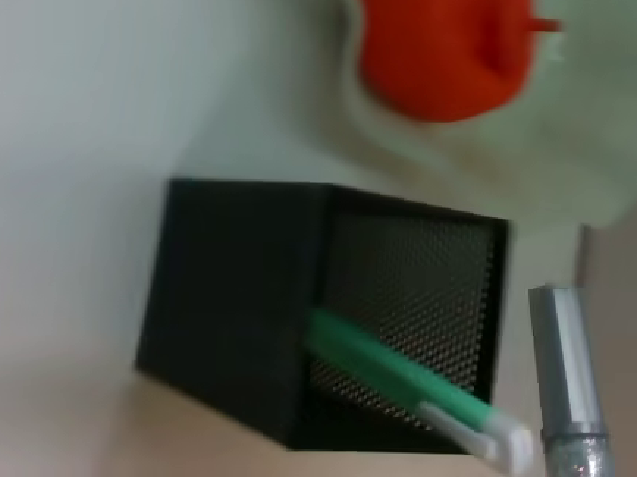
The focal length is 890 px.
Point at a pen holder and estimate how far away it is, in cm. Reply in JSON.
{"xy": [254, 256], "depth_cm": 26.7}
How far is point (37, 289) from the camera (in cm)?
30.1
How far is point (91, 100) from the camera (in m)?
0.313
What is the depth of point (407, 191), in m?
0.394
